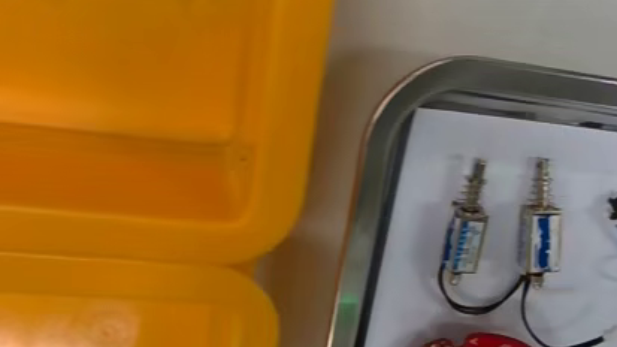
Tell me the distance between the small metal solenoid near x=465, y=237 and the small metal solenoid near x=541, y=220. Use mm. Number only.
38
